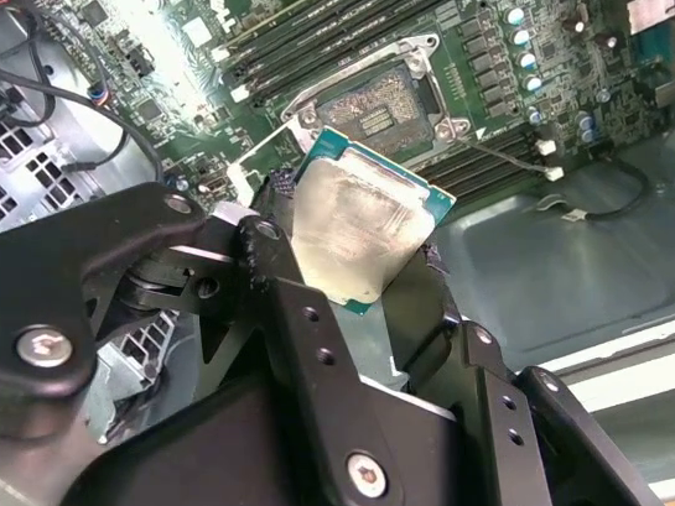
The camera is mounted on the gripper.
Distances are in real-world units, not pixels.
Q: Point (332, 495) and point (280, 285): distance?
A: 4.2 cm
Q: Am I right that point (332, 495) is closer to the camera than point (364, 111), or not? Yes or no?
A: Yes
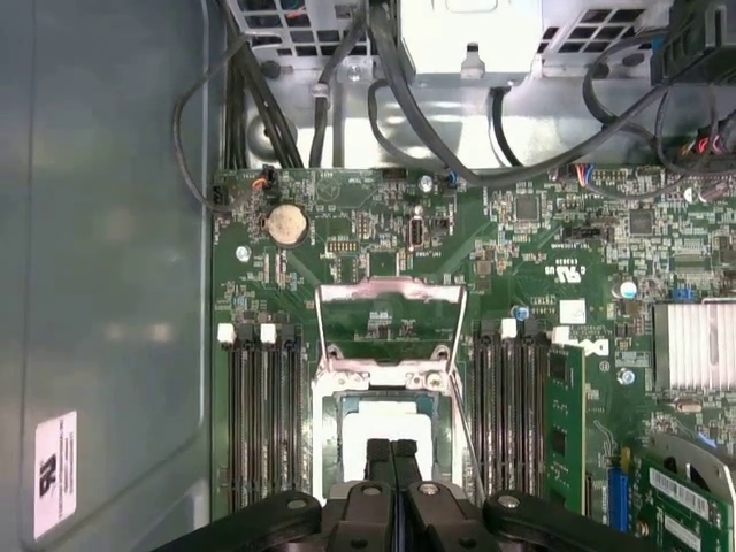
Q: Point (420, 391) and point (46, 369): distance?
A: 15.8 cm
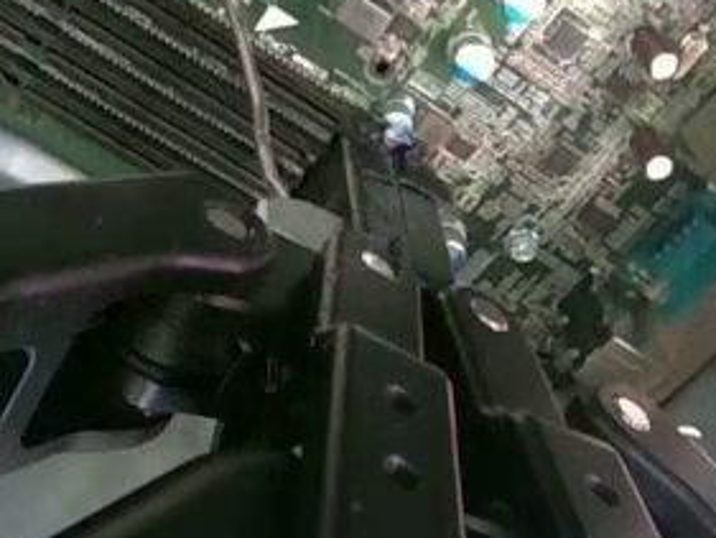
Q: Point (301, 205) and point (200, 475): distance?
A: 5.9 cm
